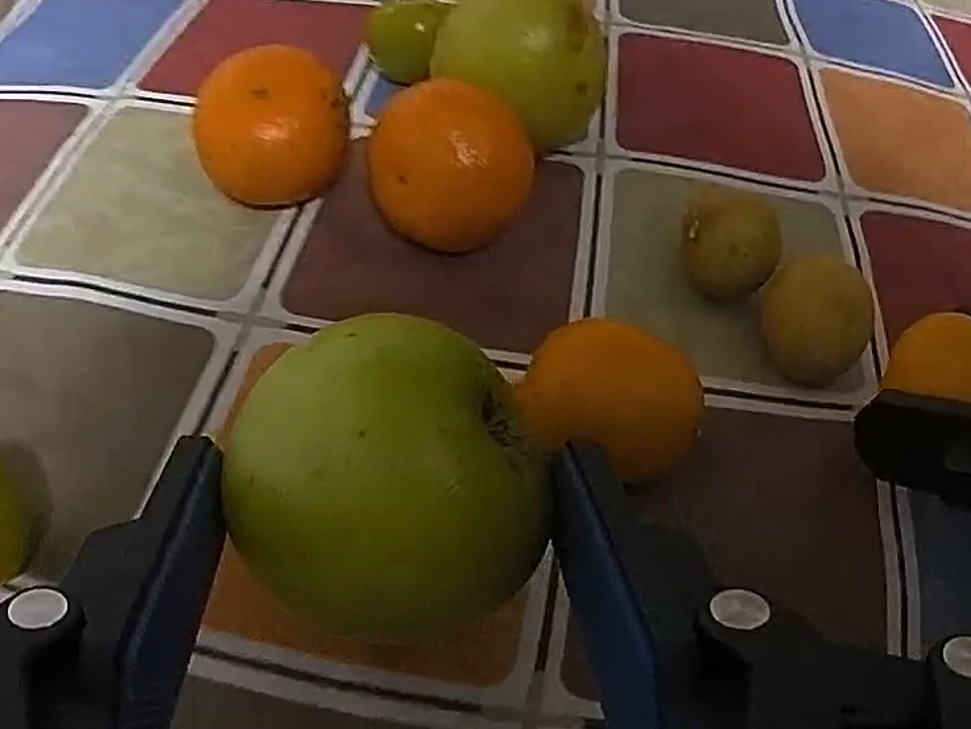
If this scene were split into depth-ordered layers for compositing, would the layer for the small green fruit @ (399, 28) sit below the layer for the green apple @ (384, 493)?
Answer:
yes
If the items were numbered upward starting from the bottom of the picture, which of the green apple or the small orange @ (450, 159) gets the smaller number?
Answer:
the green apple
After mirroring the image left-to-right, which would appear higher, the small green fruit @ (399, 28) or the small orange @ (450, 159)?
Answer:
the small green fruit
Which has less clearance from the photo's bottom edge, the green apple or the small green fruit @ (399, 28)?
Answer:
the green apple
